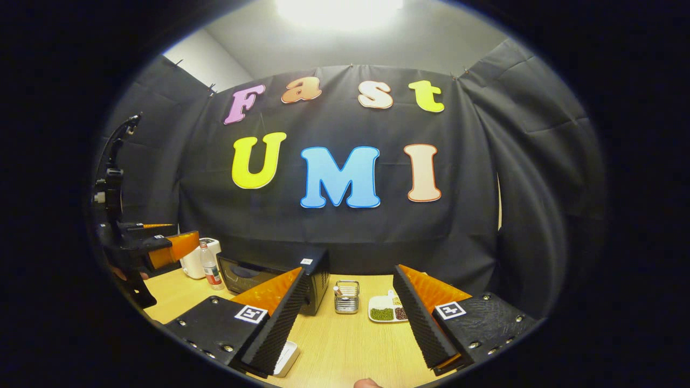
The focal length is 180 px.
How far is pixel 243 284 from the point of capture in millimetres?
408

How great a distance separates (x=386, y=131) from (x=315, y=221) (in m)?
0.581

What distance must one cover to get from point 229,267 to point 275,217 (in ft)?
1.242

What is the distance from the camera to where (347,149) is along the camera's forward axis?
766mm

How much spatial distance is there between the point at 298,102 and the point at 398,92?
57.3 centimetres

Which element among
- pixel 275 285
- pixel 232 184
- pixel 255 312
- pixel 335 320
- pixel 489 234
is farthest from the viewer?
pixel 232 184

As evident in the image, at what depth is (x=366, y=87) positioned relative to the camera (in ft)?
2.654

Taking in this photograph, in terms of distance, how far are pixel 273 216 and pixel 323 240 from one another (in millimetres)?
269

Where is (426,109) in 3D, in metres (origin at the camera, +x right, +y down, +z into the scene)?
(0.441, -0.549, 0.760)

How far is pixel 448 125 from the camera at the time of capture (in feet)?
2.408

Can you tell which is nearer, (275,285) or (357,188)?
(275,285)

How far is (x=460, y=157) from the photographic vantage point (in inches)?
27.71

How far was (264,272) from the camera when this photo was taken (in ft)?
1.291

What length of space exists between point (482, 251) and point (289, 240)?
0.940m

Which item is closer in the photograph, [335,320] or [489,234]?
[335,320]

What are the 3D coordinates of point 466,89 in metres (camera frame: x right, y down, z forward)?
(0.789, -0.809, 0.706)

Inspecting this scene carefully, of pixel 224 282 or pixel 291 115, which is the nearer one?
pixel 224 282

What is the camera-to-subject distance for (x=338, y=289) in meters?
0.386

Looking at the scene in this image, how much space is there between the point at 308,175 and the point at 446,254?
767 millimetres

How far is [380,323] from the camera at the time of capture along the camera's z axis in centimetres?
34.3

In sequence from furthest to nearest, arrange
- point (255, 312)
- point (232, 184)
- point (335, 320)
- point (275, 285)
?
1. point (232, 184)
2. point (335, 320)
3. point (275, 285)
4. point (255, 312)

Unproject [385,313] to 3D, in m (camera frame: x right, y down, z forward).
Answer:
(0.111, 0.374, 0.378)

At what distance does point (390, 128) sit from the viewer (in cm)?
76.4
